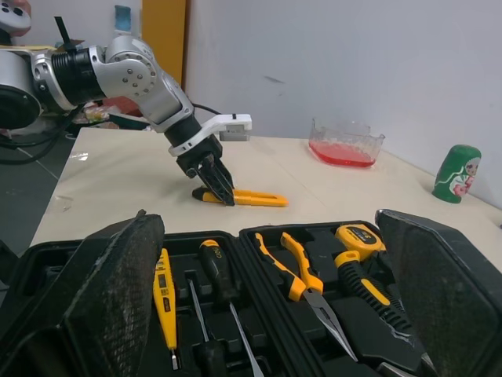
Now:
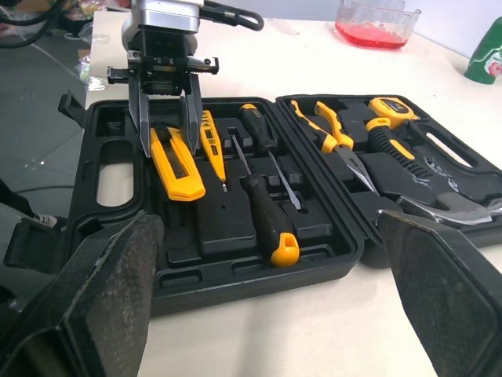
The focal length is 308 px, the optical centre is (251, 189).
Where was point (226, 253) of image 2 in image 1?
out of view
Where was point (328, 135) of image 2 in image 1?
[295, 277]
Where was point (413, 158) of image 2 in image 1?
[388, 303]
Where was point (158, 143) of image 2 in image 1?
hidden
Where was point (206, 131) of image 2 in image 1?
[160, 277]
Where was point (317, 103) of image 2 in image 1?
[283, 234]
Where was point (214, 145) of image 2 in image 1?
[167, 297]
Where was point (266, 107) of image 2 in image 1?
[228, 243]
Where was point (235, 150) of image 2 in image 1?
[192, 302]
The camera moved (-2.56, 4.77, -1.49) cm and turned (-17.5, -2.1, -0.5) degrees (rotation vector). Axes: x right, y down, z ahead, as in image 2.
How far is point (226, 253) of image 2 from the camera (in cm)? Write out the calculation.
Match in image 1: out of view, so can't triangulate
Depth ≈ 20.7 cm
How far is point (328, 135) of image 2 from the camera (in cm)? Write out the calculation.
Match in image 1: (295, 277)
Lens distortion: small
Without the rotation = (295, 277) rotated by (17.5, 2.1, 0.5) degrees = (304, 181)
Shift in y = 181 − 135 = 46 px
Pixels from centre = 181 − 189 = -8 px
Depth = (focal length × move down − pixels from centre × move ahead) ÷ shift = (308 × 4.77 − (-8) × (-1.49)) ÷ 46 = (1469.16 − 11.92) ÷ 46 = 1457.24 ÷ 46 = 31.7 cm
